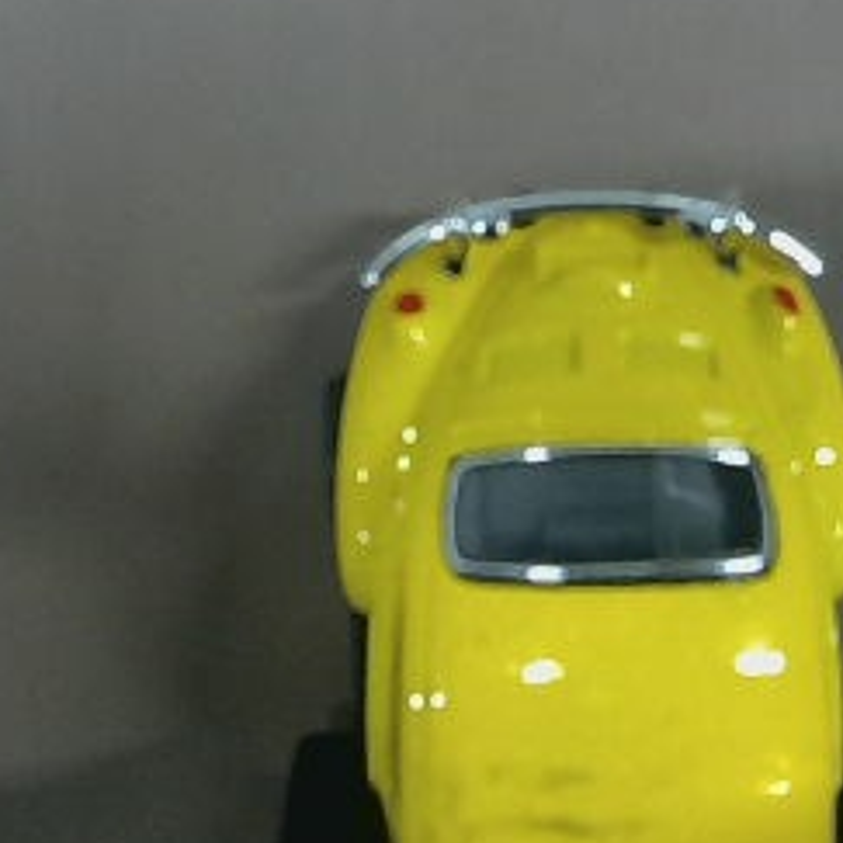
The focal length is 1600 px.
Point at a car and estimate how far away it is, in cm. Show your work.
Pixel: (591, 428)
Edge pixels: (365, 638), (837, 638)
Span in the image = 837 - 365 = 472 px
Actual span ≈ 4.0 cm
Depth = focal length · actual span / span in the image = 1600 · 4.0 / 472 = 13.6 cm
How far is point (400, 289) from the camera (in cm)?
14.7
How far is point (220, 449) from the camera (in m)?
0.160
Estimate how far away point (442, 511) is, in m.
0.134
